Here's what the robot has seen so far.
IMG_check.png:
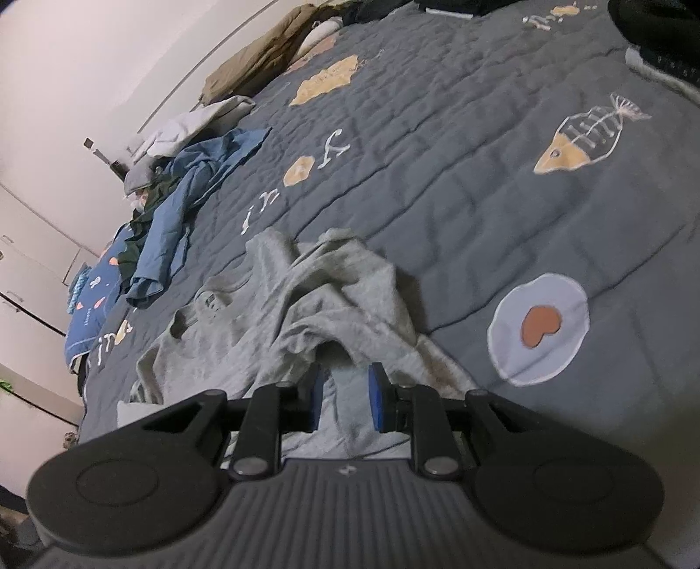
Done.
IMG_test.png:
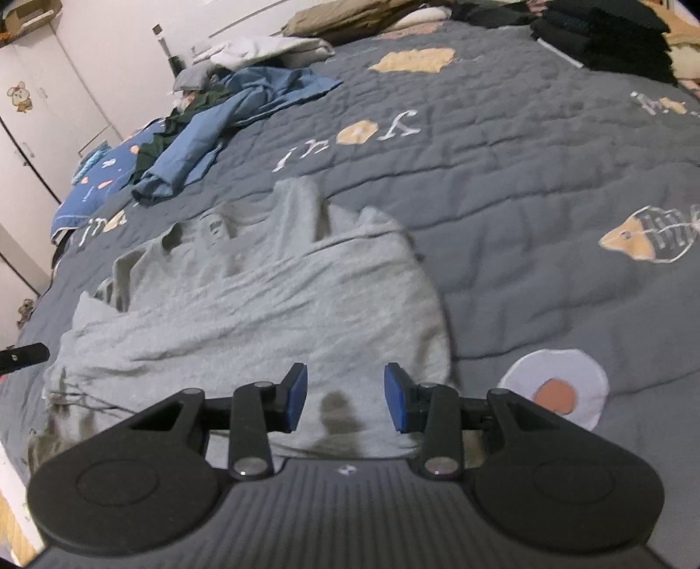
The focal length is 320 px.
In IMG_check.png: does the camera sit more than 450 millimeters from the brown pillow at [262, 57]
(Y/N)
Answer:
Y
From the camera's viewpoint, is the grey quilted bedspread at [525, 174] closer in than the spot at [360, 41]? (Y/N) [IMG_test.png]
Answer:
Y
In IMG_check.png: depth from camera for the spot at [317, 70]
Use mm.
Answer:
About 756 millimeters
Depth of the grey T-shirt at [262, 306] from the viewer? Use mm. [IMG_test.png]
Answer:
About 225 millimeters
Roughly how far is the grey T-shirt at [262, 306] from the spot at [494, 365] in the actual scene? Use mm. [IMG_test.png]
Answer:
About 158 millimeters
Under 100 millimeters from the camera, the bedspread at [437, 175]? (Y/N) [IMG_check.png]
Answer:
N
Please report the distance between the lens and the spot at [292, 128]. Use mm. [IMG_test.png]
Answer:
About 491 millimeters
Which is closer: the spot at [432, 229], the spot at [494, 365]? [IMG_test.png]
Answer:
The spot at [494, 365]
